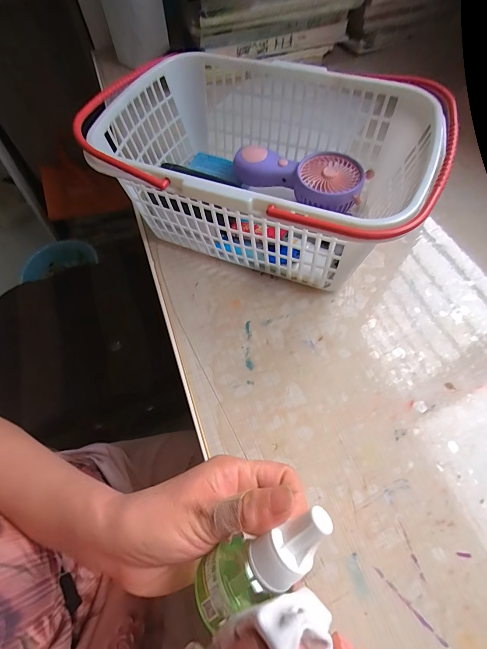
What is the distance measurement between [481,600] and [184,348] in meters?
0.275

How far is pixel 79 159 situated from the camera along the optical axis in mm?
887

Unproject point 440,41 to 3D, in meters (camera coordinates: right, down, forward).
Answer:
(0.318, -0.455, 0.525)

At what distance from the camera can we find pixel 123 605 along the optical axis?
302mm

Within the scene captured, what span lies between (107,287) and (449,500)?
744 millimetres

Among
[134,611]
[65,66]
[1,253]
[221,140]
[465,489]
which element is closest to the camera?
[465,489]

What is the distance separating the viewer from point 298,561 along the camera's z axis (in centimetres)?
15.2

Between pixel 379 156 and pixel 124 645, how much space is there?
0.514 metres

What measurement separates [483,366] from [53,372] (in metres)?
0.824

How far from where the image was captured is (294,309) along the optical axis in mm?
317

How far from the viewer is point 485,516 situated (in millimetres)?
229

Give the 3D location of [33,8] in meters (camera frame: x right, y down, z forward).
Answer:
(-0.381, -0.571, 0.590)

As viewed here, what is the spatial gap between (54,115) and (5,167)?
43.6 centimetres

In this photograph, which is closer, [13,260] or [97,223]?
[97,223]

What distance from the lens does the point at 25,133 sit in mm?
1174

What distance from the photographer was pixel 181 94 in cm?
34.3

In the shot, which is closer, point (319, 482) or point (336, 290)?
point (319, 482)

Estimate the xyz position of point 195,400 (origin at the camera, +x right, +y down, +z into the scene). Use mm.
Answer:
(-41, 66, 280)

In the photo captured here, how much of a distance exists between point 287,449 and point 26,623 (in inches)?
7.61

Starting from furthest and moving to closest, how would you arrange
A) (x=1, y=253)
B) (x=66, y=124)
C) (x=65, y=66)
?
(x=1, y=253) > (x=66, y=124) > (x=65, y=66)

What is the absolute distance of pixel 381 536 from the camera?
0.227 m

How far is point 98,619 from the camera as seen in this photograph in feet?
0.927

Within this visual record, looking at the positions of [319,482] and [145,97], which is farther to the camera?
[145,97]
